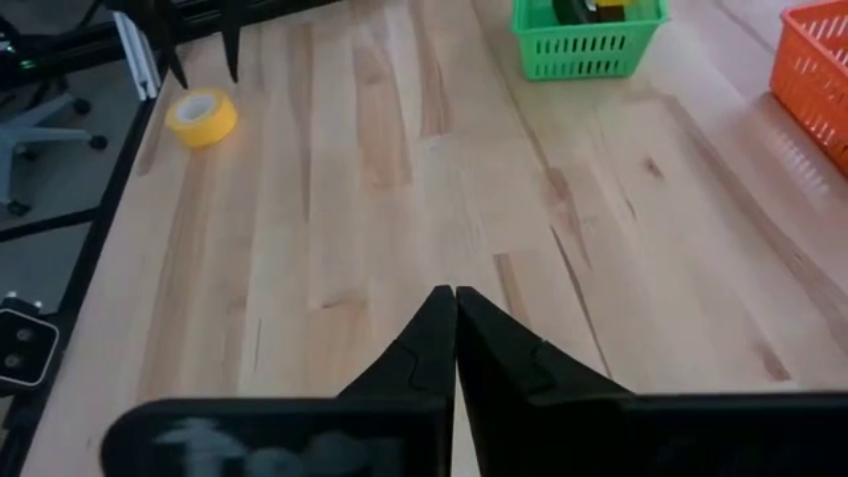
To grasp the tape roll, the gripper must open about 6 cm.
Taking depth into account, the green basket at pixel (596, 51) and the tape roll at pixel (202, 119) are 36 cm apart.
The green basket lies at roughly 34 cm from the camera.
